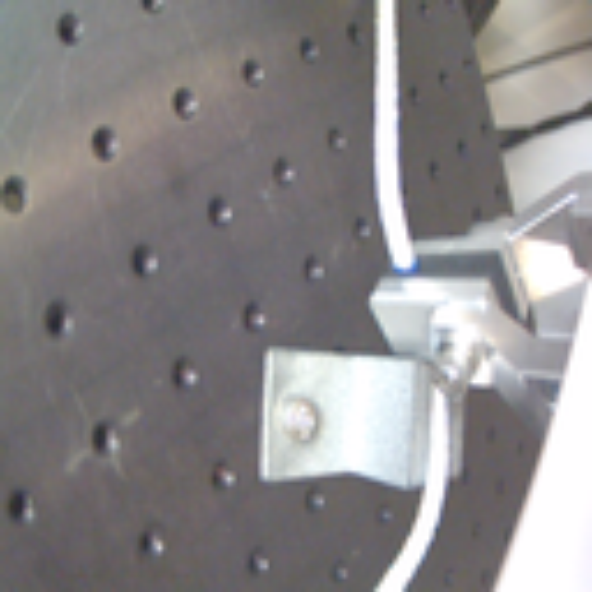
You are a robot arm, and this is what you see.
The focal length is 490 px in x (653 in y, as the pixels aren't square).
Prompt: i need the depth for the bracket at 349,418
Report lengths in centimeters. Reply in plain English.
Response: Roughly 15.7 cm from the viewpoint.

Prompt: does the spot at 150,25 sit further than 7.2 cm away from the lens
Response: yes

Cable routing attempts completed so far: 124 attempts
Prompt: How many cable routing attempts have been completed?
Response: 124 attempts

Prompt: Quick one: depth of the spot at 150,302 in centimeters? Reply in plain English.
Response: Depth: 12.2 cm.

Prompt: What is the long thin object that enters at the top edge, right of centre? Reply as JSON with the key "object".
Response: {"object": "white cable"}

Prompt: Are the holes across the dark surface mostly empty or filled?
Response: Mostly empty

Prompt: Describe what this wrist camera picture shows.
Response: A dark metal surface with rows of evenly spaced holes fills most of the view. Metal parts are mounted towards the right, with a white cord running from the top edge down to the bottom. Some bright white and pale areas show along the right side.

